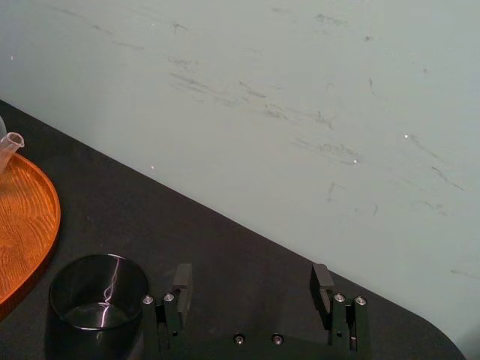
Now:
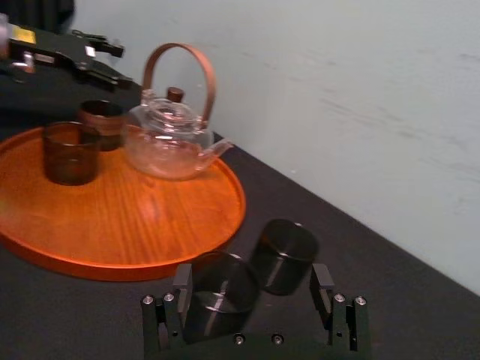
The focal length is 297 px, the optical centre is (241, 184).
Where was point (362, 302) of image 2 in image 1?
on the gripper
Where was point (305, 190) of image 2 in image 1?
[167, 190]
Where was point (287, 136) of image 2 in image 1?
[137, 124]
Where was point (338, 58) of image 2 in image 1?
[183, 18]
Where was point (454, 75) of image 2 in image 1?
[314, 40]
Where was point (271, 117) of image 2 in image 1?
[113, 99]
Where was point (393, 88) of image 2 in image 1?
[251, 57]
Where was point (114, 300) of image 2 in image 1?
out of view
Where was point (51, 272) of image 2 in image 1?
out of view
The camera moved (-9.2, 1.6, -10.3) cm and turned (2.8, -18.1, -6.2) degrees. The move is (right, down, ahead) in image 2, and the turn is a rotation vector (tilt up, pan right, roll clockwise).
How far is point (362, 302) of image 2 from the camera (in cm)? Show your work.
Same point in image 1: it moves with the camera, so can't triangulate
Estimated depth ≈ 15.0 cm
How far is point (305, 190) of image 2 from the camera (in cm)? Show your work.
Same point in image 1: (167, 190)
Lens distortion: small
Without the rotation = (167, 190) rotated by (-2.8, 18.1, 6.2) degrees = (261, 201)
Disparity in x = 261 − 305 = -44 px
Pixels from centre = 261 − 241 = 20 px
Depth = (focal length × move right − pixels from centre × move ahead) / disparity = (297 × (-9.2) − 20 × (-10.3)) / (-44) = (-2732.4 − (-206)) / (-44) = -2526.4 / (-44) = 57.4 cm
